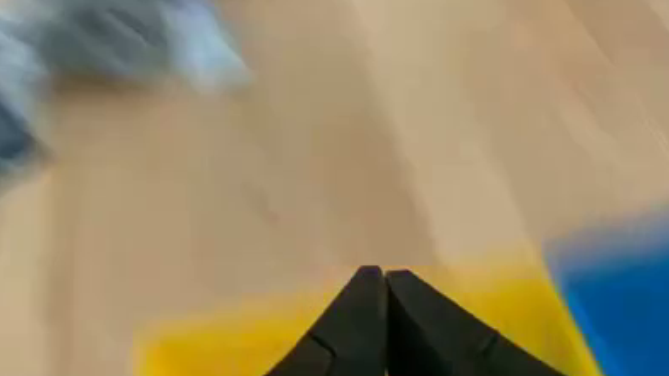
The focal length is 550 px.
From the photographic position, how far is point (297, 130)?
1.081 feet

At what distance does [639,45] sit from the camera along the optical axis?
346mm

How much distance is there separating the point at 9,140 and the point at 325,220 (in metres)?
0.200

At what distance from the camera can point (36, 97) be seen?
0.349 metres

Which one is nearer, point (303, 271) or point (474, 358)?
point (474, 358)

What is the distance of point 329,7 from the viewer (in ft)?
1.299

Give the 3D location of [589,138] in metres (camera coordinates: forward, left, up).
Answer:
(0.306, -0.140, 0.027)

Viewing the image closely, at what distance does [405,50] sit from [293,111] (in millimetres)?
86

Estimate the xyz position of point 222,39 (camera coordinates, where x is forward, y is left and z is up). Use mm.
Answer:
(383, 77, 102)

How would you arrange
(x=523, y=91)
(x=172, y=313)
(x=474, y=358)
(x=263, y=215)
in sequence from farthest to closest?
(x=523, y=91), (x=263, y=215), (x=172, y=313), (x=474, y=358)

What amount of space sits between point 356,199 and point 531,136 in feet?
0.344

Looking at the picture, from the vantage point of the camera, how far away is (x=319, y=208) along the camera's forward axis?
0.295 meters

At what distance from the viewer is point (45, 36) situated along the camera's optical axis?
1.214 feet

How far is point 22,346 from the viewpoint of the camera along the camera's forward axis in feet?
0.865

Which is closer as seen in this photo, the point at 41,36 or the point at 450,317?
the point at 450,317

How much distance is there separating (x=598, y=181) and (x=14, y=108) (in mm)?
342

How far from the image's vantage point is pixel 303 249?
0.281 m

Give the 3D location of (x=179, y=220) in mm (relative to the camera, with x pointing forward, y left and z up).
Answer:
(299, 83, -18)

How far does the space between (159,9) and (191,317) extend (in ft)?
0.736

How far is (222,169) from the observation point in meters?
0.317

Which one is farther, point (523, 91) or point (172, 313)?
point (523, 91)

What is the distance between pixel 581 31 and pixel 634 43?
0.104 feet

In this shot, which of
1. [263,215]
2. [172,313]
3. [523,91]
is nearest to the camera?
[172,313]
